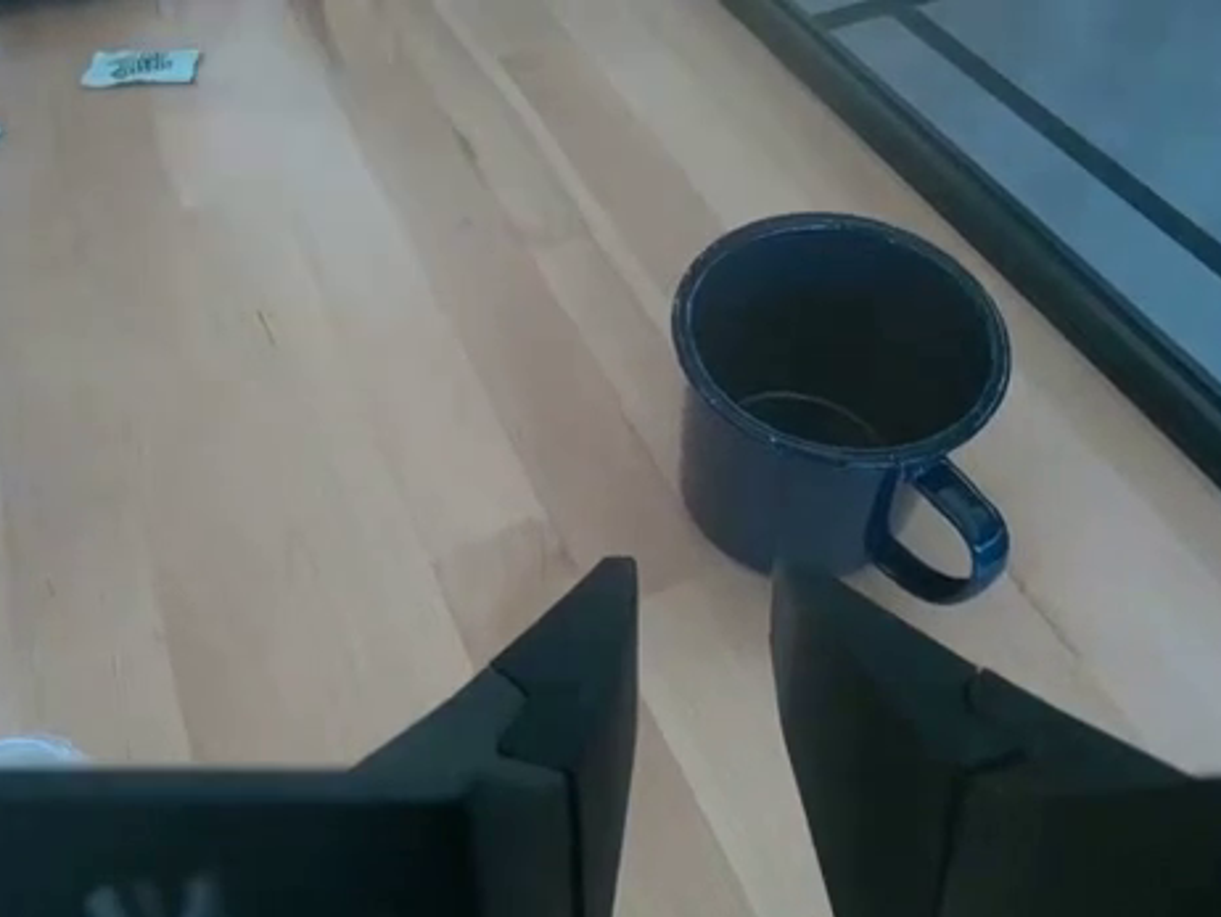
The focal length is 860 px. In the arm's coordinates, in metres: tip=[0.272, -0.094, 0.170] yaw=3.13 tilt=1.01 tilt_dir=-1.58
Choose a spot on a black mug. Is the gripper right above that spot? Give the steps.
Black mug: pixel (849, 397)
Spot straight below the gripper: (661, 908)
Error right in the image ≈ 0.077 m
Error up in the image ≈ 0.177 m
Image right, in the arm's axes = (cos(yaw), sin(yaw)) = (cos(3.13), sin(3.13)) = (-1.000, 0.012)
Image up, in the arm's axes = (-sin(yaw), cos(yaw)) = (-0.012, -1.000)
Move = error right × image right + error up × image up = 0.077 × (-1.000, 0.012) + 0.177 × (-0.012, -1.000) = (-0.079, -0.176) m
New position = tip + move = (0.272, -0.094) + (-0.079, -0.176) = (0.193, -0.270) m
Length of the move = √((-0.079)² + (-0.176)²) = 0.193 m
Lined up (within 0.02 m)? 0.193 ≥ 0.02, so no
